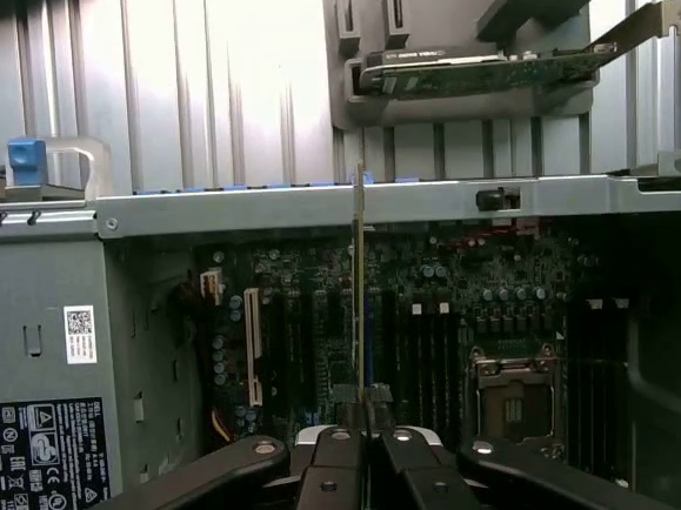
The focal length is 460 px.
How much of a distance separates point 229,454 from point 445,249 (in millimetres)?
283

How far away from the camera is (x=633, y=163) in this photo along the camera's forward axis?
37.4cm

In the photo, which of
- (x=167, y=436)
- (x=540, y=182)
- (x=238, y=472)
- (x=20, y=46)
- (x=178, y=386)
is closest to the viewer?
(x=238, y=472)

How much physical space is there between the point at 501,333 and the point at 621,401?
4.45 inches

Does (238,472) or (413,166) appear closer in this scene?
(238,472)

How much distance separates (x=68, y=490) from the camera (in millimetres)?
206

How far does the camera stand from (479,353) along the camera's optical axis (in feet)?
1.184

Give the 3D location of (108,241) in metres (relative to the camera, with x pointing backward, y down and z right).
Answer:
(-0.205, -0.006, -0.104)

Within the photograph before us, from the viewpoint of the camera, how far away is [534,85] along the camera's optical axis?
34.1 cm

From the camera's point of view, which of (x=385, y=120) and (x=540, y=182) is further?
(x=385, y=120)

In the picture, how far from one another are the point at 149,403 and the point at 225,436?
0.293 ft

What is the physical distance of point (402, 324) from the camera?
356mm

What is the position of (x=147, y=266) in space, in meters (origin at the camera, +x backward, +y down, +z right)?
(-0.253, 0.006, -0.106)

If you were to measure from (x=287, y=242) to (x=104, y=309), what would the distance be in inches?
6.49

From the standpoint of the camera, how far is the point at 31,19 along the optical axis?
34.3 cm

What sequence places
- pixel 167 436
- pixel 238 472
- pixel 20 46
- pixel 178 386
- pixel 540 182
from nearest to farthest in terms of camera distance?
pixel 238 472
pixel 540 182
pixel 167 436
pixel 178 386
pixel 20 46

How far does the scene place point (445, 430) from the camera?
0.360m

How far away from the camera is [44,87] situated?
347 millimetres

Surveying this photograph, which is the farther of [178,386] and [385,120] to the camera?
[385,120]

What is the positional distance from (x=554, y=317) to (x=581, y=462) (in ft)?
0.388

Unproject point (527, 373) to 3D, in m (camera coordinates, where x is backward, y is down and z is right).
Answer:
(-0.360, 0.092, 0.145)

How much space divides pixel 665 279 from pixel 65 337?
373 mm

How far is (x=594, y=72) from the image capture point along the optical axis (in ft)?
1.042
